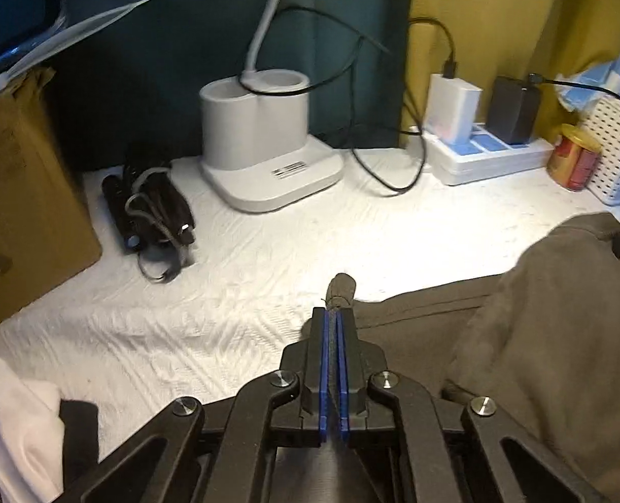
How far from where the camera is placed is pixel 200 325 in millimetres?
150

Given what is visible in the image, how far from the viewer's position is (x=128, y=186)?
0.670 feet

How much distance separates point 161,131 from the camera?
0.783 feet

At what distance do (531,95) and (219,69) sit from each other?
0.958 feet

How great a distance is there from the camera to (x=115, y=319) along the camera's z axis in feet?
0.47

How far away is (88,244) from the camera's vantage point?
169 mm

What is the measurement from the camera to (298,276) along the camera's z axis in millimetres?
181

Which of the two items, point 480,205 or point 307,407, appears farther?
point 480,205

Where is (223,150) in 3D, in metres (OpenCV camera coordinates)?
(-0.067, -0.076, 0.223)

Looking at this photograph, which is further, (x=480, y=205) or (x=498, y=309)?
(x=480, y=205)

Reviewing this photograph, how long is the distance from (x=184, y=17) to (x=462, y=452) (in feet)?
0.91

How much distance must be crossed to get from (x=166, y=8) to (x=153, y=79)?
2.41 inches

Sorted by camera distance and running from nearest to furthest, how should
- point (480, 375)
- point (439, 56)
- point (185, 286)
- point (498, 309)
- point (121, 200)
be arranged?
1. point (480, 375)
2. point (498, 309)
3. point (185, 286)
4. point (121, 200)
5. point (439, 56)

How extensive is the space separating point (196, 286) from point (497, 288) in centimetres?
17.6

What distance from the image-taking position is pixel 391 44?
224 mm

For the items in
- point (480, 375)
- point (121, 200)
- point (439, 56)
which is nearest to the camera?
point (480, 375)

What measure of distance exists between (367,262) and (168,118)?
0.20 m

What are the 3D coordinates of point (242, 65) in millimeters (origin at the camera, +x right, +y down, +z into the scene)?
(-57, -147, 212)

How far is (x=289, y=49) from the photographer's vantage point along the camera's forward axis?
0.21 m

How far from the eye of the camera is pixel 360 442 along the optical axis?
68 millimetres

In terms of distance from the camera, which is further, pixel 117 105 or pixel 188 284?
pixel 117 105

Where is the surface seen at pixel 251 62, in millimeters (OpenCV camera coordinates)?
(-48, -147, 209)

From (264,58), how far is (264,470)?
259 millimetres
